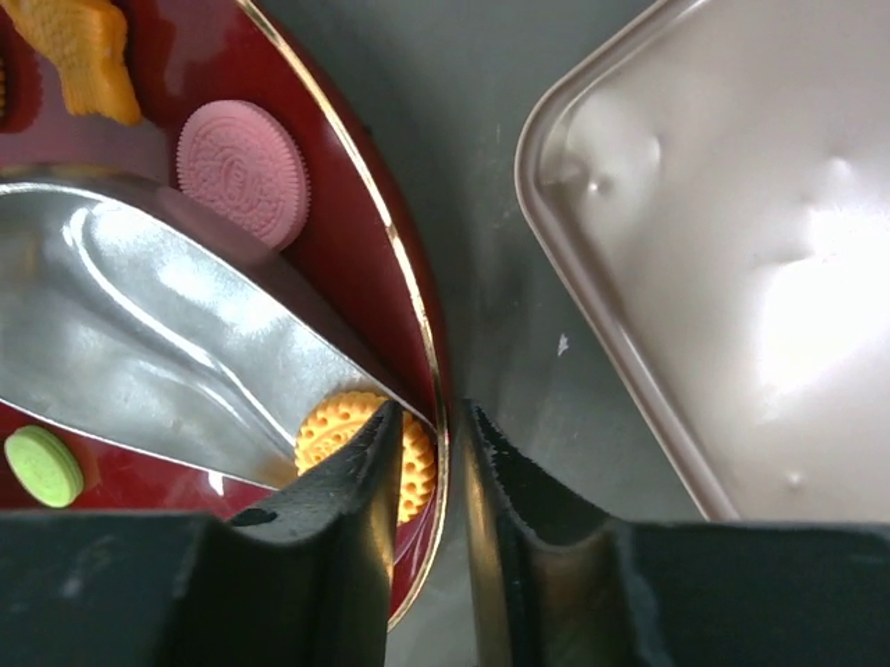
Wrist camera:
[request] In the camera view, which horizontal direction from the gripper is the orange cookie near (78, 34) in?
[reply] Left.
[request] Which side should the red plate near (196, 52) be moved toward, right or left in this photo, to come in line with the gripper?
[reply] Right.
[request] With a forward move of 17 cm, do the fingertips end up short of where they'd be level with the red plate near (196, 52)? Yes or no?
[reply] No.
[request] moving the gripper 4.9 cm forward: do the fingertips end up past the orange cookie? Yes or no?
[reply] No.
